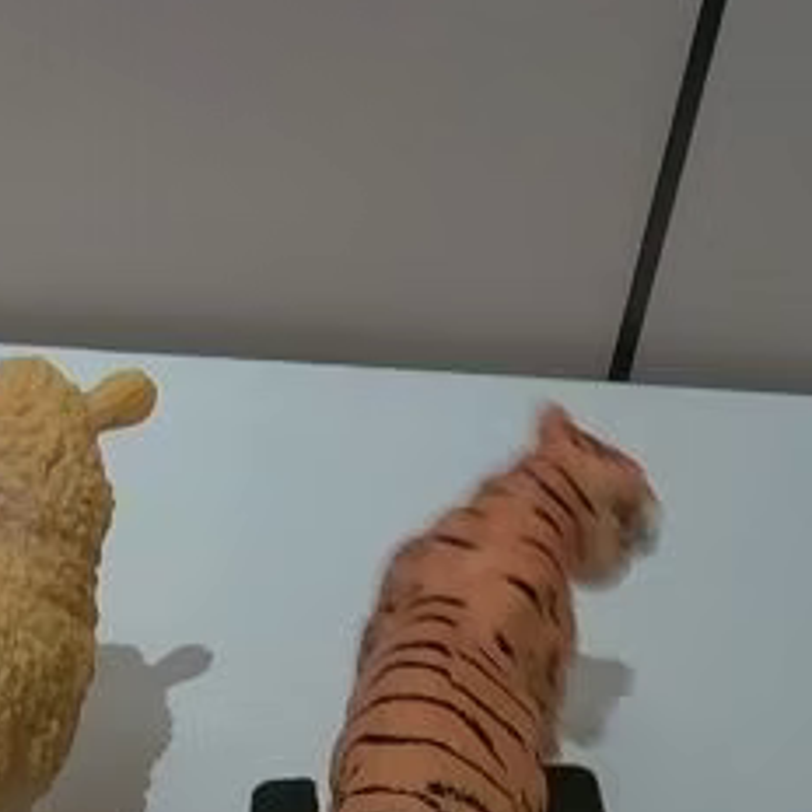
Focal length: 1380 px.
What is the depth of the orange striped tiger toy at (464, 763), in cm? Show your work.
Real span ~ 2.5 cm
Edge pixels: (339, 729), (545, 786)
Apparent span = sqrt((545 - 339)**2 + (786 - 729)**2) = 214 px
Distance from the camera = focal length * real span / apparent span = 1380 * 2.5 / 214 = 16.1 cm
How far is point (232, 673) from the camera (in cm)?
21.9
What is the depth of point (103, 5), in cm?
24.3
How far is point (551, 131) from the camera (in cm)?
26.3
